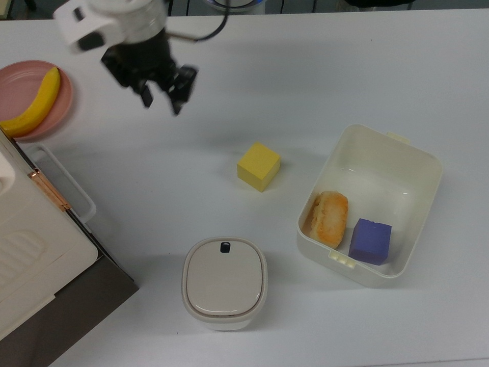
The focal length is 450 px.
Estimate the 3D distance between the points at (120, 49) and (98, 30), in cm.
5.6
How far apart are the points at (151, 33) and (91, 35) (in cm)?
6.8
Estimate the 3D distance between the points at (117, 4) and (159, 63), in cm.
11.2
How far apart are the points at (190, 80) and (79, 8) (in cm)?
16.1
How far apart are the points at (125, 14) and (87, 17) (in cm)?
4.6
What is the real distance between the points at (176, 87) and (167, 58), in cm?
7.7
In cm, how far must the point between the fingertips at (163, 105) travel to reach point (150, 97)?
2.4
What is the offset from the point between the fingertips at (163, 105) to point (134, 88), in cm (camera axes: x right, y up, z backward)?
-3.5, 1.8, 4.1
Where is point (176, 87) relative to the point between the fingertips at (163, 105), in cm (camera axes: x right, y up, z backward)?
3.0, 1.9, 4.6
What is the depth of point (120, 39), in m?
0.531
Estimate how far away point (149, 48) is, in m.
0.566
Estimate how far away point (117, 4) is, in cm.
49.1
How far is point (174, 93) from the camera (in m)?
0.667
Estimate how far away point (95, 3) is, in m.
0.498
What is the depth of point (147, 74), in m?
0.640
